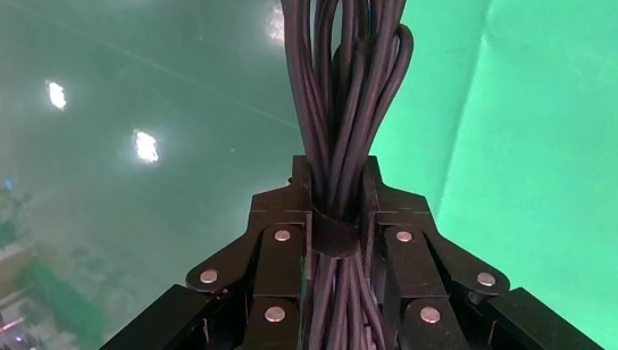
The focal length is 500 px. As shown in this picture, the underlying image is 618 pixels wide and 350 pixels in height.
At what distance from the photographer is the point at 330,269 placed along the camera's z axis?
0.15 meters

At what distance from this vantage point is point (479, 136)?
17.24 inches

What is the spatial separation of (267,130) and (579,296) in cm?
36.6

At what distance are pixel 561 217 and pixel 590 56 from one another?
0.14 m

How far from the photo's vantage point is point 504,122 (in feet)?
1.38

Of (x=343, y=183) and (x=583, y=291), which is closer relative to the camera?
(x=343, y=183)

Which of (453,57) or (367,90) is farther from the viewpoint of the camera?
(453,57)

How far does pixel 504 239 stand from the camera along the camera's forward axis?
463 mm

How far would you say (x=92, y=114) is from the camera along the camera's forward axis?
810 millimetres

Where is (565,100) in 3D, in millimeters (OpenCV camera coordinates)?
(203, -59, 389)

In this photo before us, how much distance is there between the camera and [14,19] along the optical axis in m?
0.83

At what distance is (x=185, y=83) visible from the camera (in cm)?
63.9

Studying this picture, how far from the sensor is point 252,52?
0.55 metres

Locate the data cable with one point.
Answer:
[343, 55]

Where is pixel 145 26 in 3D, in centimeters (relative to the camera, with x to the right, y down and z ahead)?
(-21.2, -19.3, 63.7)

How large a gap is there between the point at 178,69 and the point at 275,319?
0.59 metres

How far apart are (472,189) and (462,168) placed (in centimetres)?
2.2

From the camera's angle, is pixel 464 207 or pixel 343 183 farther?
pixel 464 207
